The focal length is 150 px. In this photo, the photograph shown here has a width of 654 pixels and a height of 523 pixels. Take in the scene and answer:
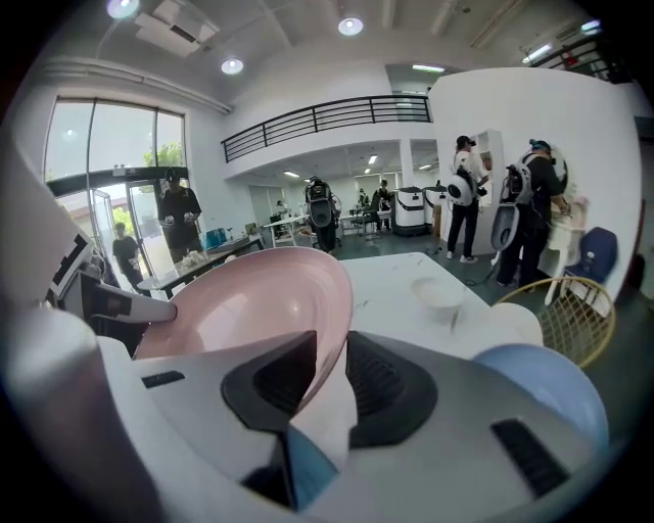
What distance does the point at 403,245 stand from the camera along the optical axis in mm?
2657

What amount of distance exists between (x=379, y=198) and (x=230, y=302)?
11.127 ft

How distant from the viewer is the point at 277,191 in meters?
6.026

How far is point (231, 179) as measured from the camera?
162.57 inches

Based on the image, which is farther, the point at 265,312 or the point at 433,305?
the point at 433,305

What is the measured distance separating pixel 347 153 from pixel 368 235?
8.740ft

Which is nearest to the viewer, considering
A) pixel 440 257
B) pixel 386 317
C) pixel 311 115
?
pixel 386 317

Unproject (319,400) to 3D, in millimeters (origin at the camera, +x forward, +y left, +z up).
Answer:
(143, 17, -169)

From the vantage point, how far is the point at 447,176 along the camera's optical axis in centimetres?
268.9

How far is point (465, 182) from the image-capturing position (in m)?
1.301

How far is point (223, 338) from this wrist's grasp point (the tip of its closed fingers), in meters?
0.117

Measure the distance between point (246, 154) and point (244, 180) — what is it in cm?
137.5

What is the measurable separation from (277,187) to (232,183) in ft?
6.890

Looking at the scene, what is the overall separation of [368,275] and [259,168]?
4772 mm

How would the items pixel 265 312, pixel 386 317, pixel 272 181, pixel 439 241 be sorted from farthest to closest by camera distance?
pixel 272 181 → pixel 439 241 → pixel 386 317 → pixel 265 312

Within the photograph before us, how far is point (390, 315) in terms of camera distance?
0.266 m

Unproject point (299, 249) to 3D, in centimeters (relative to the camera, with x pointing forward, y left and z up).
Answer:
(16.3, 3.6, 0.9)

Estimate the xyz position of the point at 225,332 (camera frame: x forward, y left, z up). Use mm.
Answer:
(136, 116, -79)

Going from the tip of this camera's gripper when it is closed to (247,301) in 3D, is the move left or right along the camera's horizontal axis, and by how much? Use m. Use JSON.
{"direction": "left", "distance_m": 0.088}

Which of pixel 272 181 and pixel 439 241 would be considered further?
pixel 272 181

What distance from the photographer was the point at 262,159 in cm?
357.0

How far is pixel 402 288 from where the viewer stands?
0.334 m

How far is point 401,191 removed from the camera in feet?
9.504

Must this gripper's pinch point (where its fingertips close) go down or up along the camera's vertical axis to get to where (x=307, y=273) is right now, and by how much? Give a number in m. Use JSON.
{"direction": "up", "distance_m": 0.038}

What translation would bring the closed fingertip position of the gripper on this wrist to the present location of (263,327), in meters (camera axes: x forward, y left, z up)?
(0.031, 0.063, -0.015)

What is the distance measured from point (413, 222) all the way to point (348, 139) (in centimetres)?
245.6

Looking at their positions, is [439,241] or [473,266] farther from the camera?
[439,241]
